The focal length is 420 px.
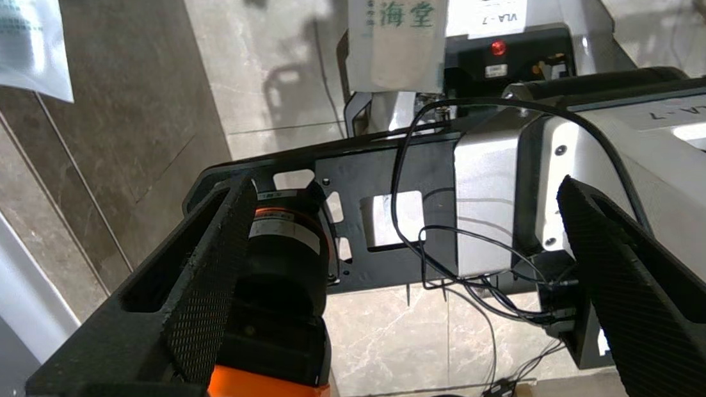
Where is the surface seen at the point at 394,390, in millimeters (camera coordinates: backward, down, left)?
(-1731, 819, -178)

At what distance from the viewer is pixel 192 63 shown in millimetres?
971

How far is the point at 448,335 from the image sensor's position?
5.075 feet

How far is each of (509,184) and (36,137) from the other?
52.6 cm

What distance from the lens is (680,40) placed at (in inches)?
39.13

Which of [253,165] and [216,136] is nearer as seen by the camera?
[253,165]

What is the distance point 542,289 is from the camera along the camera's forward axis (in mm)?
431

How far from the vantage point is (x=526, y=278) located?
432mm

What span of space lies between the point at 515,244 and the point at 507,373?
61.39 inches

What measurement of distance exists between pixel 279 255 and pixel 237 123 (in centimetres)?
89.2

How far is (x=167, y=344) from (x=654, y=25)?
126.6 cm

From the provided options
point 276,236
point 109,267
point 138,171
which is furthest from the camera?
point 138,171

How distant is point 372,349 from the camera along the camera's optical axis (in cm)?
158.1

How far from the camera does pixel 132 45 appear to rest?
0.731m

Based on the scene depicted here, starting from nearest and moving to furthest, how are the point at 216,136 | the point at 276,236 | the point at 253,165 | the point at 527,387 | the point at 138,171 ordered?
1. the point at 276,236
2. the point at 253,165
3. the point at 138,171
4. the point at 216,136
5. the point at 527,387

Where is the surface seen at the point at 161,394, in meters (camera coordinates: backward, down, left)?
(-0.062, 0.029, 0.028)

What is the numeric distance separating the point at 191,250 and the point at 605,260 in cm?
9.6

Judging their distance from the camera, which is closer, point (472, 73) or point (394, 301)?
point (472, 73)

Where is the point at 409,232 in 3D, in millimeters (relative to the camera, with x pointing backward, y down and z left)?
(-382, 31, -53)

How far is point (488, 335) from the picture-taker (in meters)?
1.554

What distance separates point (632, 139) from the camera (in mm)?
288

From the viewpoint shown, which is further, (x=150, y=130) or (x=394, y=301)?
(x=394, y=301)

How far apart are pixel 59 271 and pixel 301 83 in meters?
0.682
